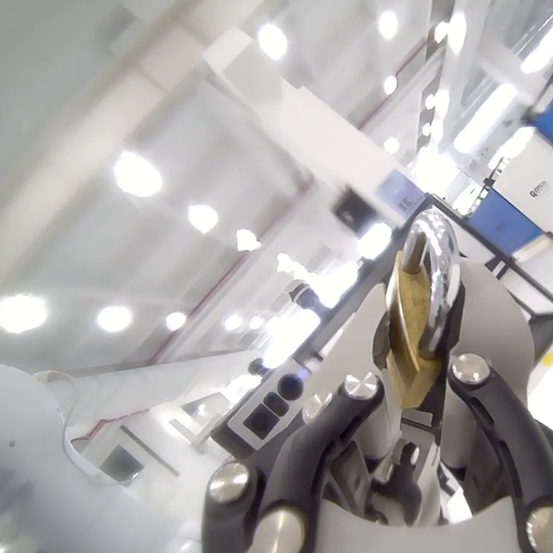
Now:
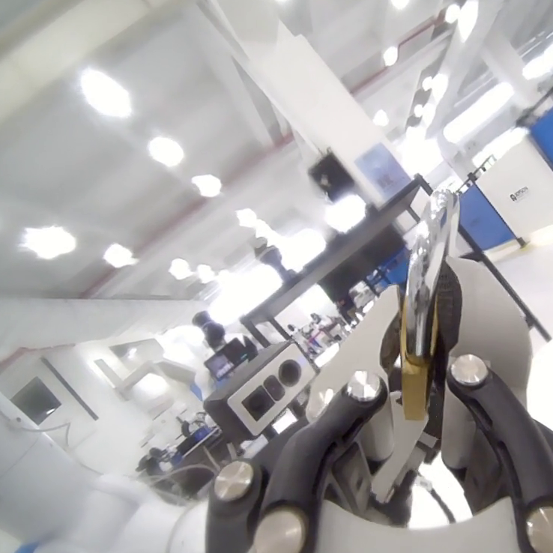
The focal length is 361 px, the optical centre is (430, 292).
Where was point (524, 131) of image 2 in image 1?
[531, 128]
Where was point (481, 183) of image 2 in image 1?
[498, 186]
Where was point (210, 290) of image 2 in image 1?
[262, 338]
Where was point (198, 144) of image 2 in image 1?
[230, 205]
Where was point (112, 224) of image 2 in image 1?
[166, 293]
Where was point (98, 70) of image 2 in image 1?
[129, 157]
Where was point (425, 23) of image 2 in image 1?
[417, 46]
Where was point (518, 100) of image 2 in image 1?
[523, 97]
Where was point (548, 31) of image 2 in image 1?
[537, 25]
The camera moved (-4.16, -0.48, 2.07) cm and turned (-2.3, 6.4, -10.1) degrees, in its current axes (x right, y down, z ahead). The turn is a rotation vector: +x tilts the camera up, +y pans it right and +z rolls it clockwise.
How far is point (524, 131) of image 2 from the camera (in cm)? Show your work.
Same point in image 1: (531, 128)
Lens distortion: small
Corrected for the turn = (531, 128) rotated by (2.3, -6.4, 10.1) degrees = (518, 132)
Parallax in x = 518 − 524 = -6 px, too small to triangulate
Depth ≈ 305.7 cm
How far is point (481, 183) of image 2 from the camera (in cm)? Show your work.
Same point in image 1: (498, 186)
Lens distortion: small
Corrected for the turn = (498, 186) rotated by (2.3, -6.4, 10.1) degrees = (476, 182)
Parallax in x = 476 − 481 = -5 px, too small to triangulate
Depth ≈ 405.1 cm
